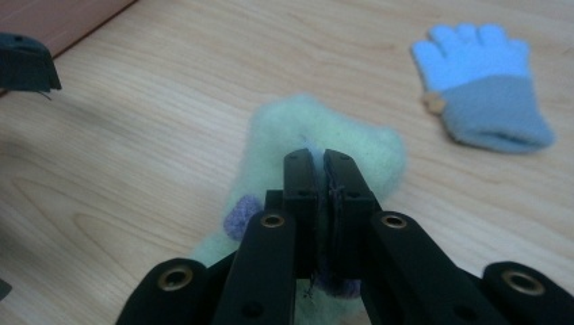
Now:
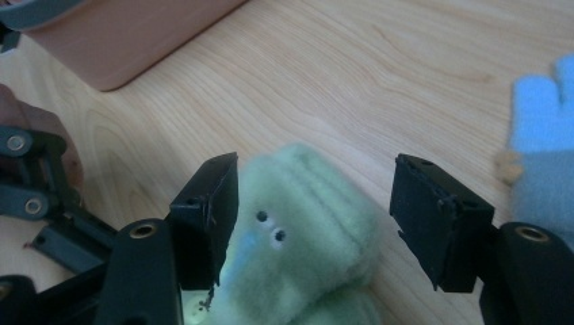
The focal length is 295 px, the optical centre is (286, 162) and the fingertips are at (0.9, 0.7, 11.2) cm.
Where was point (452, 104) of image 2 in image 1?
[377, 68]
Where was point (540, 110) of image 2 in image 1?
[436, 62]
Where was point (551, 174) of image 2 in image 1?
[464, 100]
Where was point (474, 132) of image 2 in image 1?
[400, 84]
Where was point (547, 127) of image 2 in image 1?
[446, 72]
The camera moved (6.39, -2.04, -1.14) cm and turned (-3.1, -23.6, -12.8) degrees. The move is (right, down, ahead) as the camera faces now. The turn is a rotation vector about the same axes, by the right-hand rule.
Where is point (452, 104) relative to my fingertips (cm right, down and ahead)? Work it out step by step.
Same point in image 1: (377, 68)
Lens distortion: small
Without the rotation = (377, 68) rotated by (3.1, 23.6, 12.8) degrees = (573, 66)
Shift in x = 573 - 452 = 121 px
Pixels from centre = 573 - 286 = 287 px
Depth = (focal length * move right - pixels from centre * move ahead) / shift = (295 * 6.39 - 287 * (-1.14)) / 121 = (1885.05 - (-327.18)) / 121 = 2212.23 / 121 = 18.3 cm
Right of the camera = (x - centre x) * depth / focal length = (452 - 286) * 18.3 / 295 = 10.3 cm
Down from the camera = (y - centre y) * depth / focal length = (104 - 162) * 18.3 / 295 = -3.6 cm
Offset = (right, down, depth) - fingertips = (10.3, -3.6, 18.3) - (0.9, 0.7, 11.2) = (9.4, -4.3, 7.1) cm
Would closing now pinch that exact spot? no
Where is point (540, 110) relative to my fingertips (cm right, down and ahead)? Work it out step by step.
Same point in image 1: (436, 62)
Lens distortion: small
Without the rotation = (436, 62) rotated by (3.1, 23.6, 12.8) degrees = (685, 66)
Shift in x = 685 - 540 = 145 px
Pixels from centre = 685 - 286 = 399 px
Depth = (focal length * move right - pixels from centre * move ahead) / shift = (295 * 6.39 - 399 * (-1.14)) / 145 = (1885.05 - (-454.86)) / 145 = 2339.91 / 145 = 16.1 cm
Right of the camera ~ 14.0 cm
Down from the camera ~ -2.9 cm
Offset = (right, down, depth) - fingertips = (14.0, -2.9, 16.1) - (0.9, 0.7, 11.2) = (13.1, -3.6, 4.9) cm
Would closing now pinch that exact spot? no
